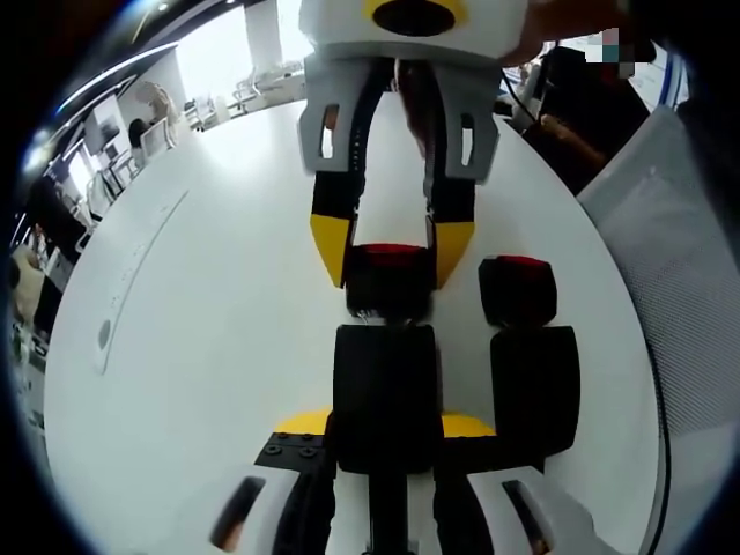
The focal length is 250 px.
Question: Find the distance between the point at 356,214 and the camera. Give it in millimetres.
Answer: 125 millimetres

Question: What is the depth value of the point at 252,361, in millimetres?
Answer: 136 millimetres

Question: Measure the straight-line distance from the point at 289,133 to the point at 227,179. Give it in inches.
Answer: 5.9 inches

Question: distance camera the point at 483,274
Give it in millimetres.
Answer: 151 millimetres

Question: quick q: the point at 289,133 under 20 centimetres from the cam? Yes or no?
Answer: no

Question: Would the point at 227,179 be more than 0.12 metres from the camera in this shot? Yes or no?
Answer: yes

